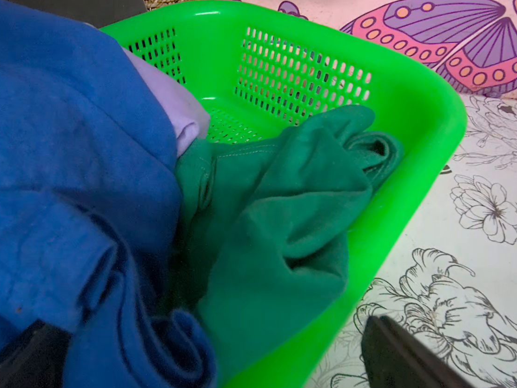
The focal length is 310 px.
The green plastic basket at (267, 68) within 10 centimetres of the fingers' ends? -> No
